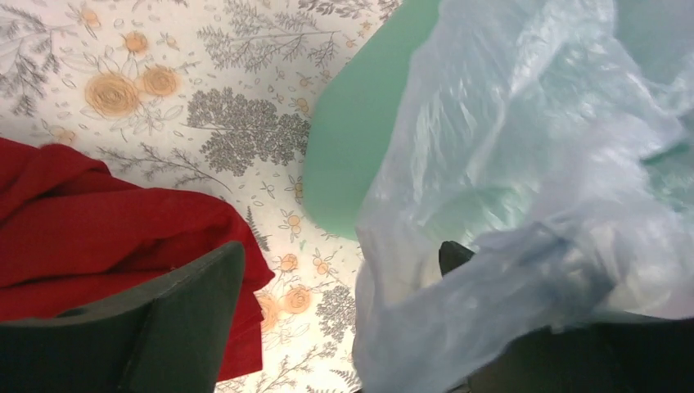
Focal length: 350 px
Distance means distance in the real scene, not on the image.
How far does pixel x=31, y=247 sit from pixel x=42, y=276? Answer: 2.2 centimetres
Can you tell how far pixel x=543, y=365 is from the camera? Answer: 7.3 centimetres
Tell me if pixel x=97, y=342 is farther away than pixel x=31, y=247. Write 1 for yes and 0 for no. Answer: 0
distance camera pixel x=178, y=114 Answer: 32.6 centimetres
Tell me if pixel x=322, y=249 is nearer to the camera than 20 centimetres. Write 1 for yes and 0 for no. Answer: 0
What depth does the camera see pixel x=42, y=276 at? Answer: 24.1 centimetres
How far from the camera would you say pixel x=280, y=190 is? Answer: 36.6 centimetres
How much is the distance from pixel x=543, y=365 to pixel x=178, y=114? Answer: 34.3 centimetres
